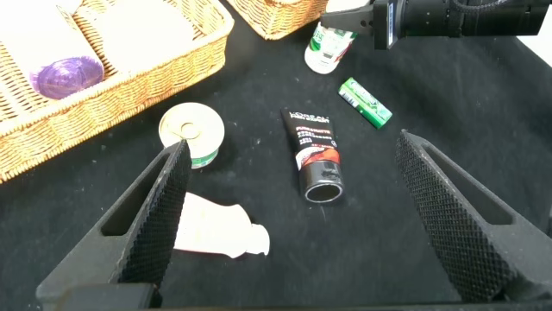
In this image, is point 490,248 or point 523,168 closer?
point 490,248

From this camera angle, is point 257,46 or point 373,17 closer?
point 373,17

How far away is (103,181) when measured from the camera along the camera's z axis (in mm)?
279

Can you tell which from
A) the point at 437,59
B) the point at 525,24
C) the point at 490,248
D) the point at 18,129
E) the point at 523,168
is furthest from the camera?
the point at 437,59

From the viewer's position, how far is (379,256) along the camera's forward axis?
31.8cm

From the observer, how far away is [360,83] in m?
0.434

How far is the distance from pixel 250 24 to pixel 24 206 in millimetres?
356

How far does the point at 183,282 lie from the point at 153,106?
0.647ft

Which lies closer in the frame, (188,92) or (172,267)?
(172,267)

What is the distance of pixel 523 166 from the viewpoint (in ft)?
1.466

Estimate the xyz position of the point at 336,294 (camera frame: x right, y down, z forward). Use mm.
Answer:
(69, 144, 287)

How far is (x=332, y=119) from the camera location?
1.276 ft

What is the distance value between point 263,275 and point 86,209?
18.3 centimetres

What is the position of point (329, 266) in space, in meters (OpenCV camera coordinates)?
(0.063, 0.120, 0.298)

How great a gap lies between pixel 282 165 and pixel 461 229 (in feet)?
0.857

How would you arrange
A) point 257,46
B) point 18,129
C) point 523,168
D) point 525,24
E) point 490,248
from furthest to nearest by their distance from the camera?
point 523,168, point 257,46, point 525,24, point 18,129, point 490,248

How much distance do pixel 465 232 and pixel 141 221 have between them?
9.2 cm

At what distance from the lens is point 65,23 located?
10.94 inches

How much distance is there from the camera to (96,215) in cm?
26.5

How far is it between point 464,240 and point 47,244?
12.12 inches

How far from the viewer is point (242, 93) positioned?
369 mm

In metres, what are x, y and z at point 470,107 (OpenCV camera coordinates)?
(0.345, -0.081, 0.476)

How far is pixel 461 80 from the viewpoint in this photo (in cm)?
50.2
